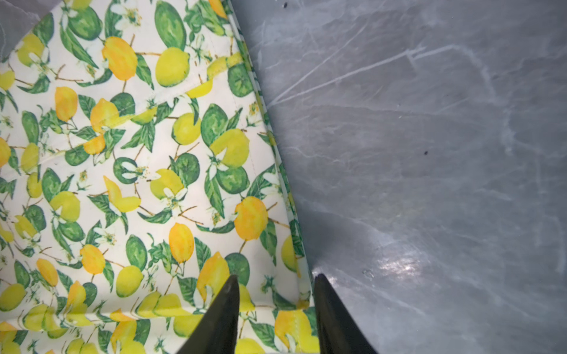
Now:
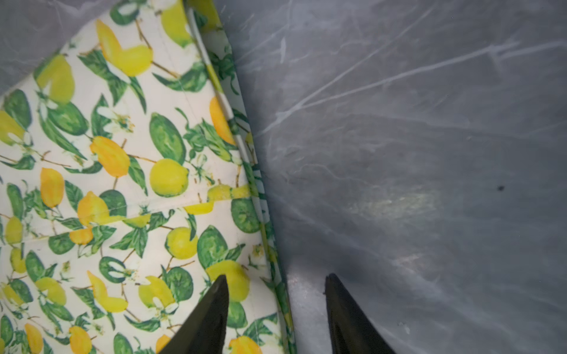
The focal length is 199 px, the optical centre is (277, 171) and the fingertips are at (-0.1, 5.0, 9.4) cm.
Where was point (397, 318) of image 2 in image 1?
[362, 267]
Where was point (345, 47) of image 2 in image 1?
[306, 56]
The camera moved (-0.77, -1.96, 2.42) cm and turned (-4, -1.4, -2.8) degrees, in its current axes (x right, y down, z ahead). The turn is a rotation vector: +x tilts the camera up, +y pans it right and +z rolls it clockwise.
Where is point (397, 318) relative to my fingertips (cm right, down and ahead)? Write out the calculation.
In image 1: (362, 267)
Lens distortion: small
With the camera's turn undone = (362, 267) rotated by (4, 1.4, 2.8) degrees = (361, 255)
Parallax in y = 255 − 318 = -63 px
Pixels from centre = 255 − 171 = 84 px
Depth = (focal length × move down − pixels from centre × move ahead) / parallax = (199 × (-1.96) − 84 × 2.42) / (-63) = (-390.04 − 203.28) / (-63) = -593.32 / (-63) = 9.4 cm
Right of the camera ≈ 5.7 cm
Down from the camera ≈ 6.5 cm
Offset = (right, down, depth) − fingertips = (5.7, 6.5, 9.4) − (-0.1, 5.0, 9.4) = (5.8, 1.5, 0.0) cm
Between the fingers? no
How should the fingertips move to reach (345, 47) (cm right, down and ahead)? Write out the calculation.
In image 1: (306, 56)
Lens distortion: small
With the camera's turn undone = (306, 56) rotated by (4, 1.4, 2.8) degrees = (319, 38)
Parallax in x = 319 − 345 = -26 px
Pixels from centre = 319 − 277 = 42 px
Depth = (focal length × move right − pixels from centre × move ahead) / parallax = (199 × (-0.77) − 42 × 2.42) / (-26) = (-153.23 − 101.64) / (-26) = -254.87 / (-26) = 9.8 cm
Right of the camera ≈ 3.4 cm
Down from the camera ≈ -5.7 cm
Offset = (right, down, depth) − fingertips = (3.4, -5.7, 9.8) − (-0.1, 5.0, 9.4) = (3.5, -10.7, 0.4) cm
Between the fingers? no
